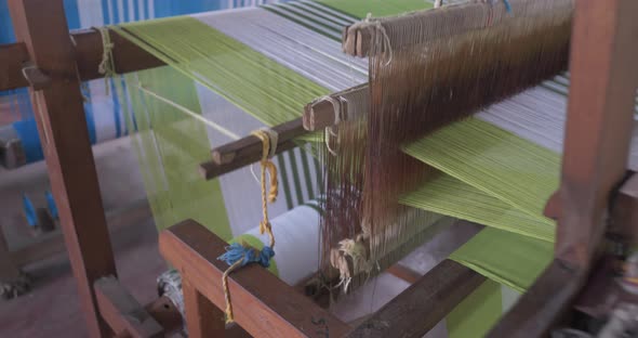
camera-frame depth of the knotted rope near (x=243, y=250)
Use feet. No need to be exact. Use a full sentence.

The camera sees the knotted rope near (x=243, y=250) at a depth of 5 feet.

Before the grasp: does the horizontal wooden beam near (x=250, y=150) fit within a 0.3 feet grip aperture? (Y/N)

Y.

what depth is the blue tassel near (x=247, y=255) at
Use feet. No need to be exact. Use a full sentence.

Along the camera's viewing axis, the blue tassel near (x=247, y=255) is 5 feet out.

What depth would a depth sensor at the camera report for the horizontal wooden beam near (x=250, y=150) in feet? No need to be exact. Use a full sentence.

From where the picture was taken, the horizontal wooden beam near (x=250, y=150) is about 5 feet away.

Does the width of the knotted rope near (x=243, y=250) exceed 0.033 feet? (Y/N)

Y.

